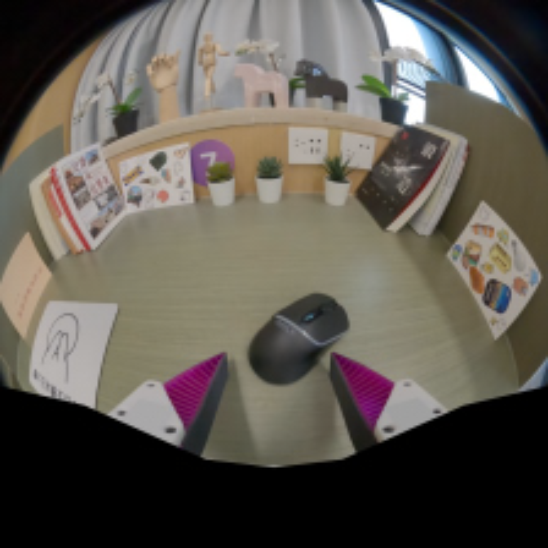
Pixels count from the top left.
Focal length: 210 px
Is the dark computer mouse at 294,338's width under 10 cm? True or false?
true
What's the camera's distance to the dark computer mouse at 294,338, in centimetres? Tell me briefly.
The dark computer mouse at 294,338 has a depth from the camera of 17.8 cm.
